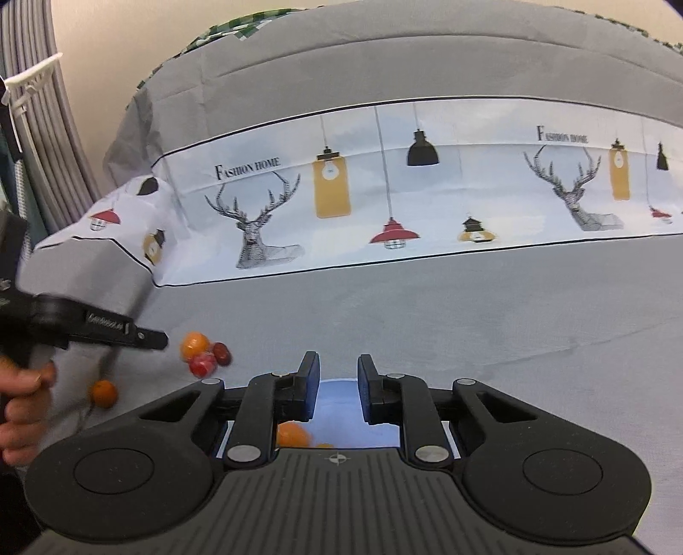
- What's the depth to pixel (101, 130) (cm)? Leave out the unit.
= 71.3
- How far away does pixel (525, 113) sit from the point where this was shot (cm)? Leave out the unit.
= 45.6
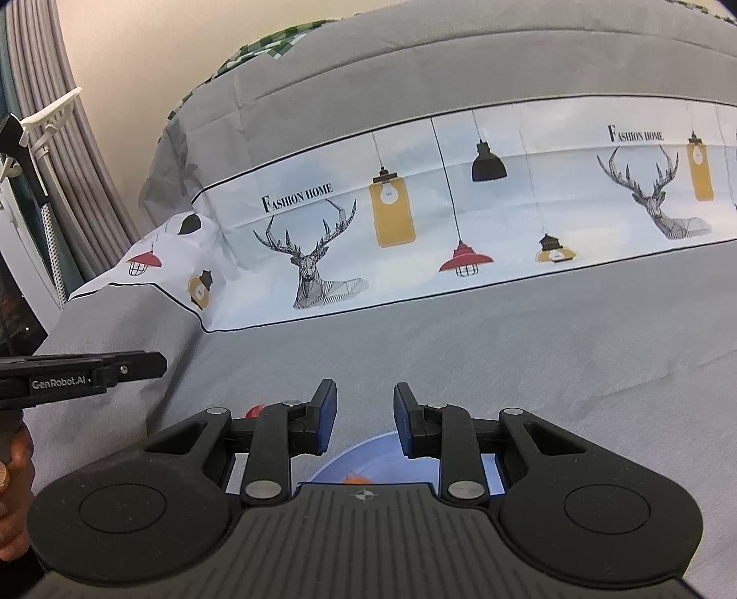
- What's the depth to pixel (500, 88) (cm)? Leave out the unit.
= 43.9
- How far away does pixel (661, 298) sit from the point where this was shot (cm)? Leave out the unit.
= 30.7
